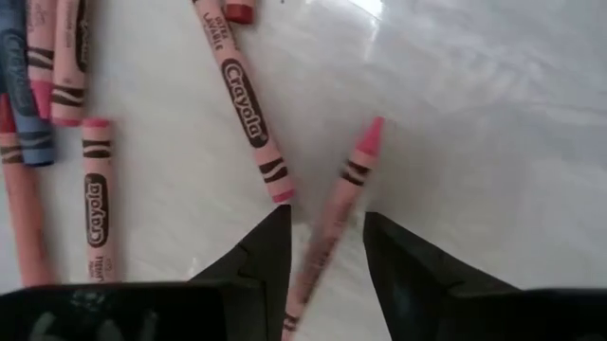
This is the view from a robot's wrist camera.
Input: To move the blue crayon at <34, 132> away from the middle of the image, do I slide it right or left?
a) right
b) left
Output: b
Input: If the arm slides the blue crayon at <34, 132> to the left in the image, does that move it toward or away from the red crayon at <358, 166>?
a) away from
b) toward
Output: a
